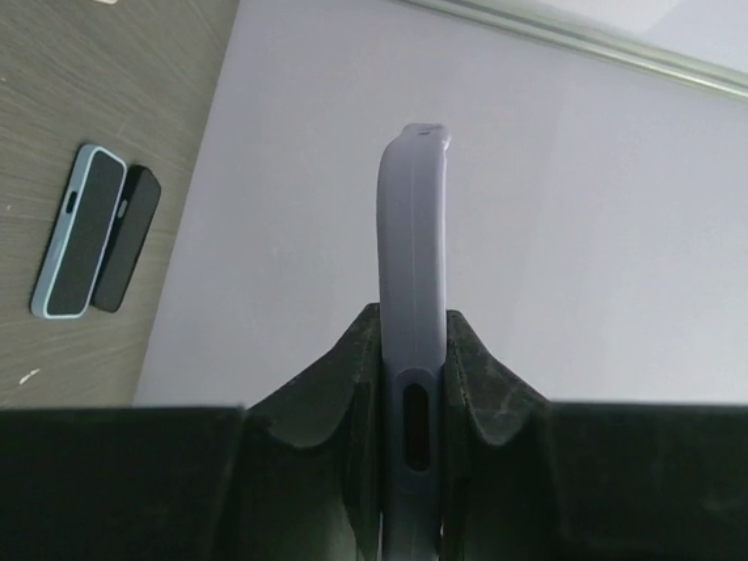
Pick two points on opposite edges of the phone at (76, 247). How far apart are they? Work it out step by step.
Real span ≈ 15.2 cm
Endpoints: (55, 317), (106, 149)
Apparent span = √((106 - 55)² + (317 - 149)²) = 176 px
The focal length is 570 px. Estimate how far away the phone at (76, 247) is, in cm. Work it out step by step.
Distance from the camera = focal length × real span / apparent span = 570 × 15.2 / 176 = 49.2 cm
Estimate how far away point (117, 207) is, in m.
0.562
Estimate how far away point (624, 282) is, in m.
0.882
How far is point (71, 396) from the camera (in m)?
0.570
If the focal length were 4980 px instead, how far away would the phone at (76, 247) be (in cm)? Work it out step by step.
Distance from the camera = focal length × real span / apparent span = 4980 × 15.2 / 176 = 430.1 cm
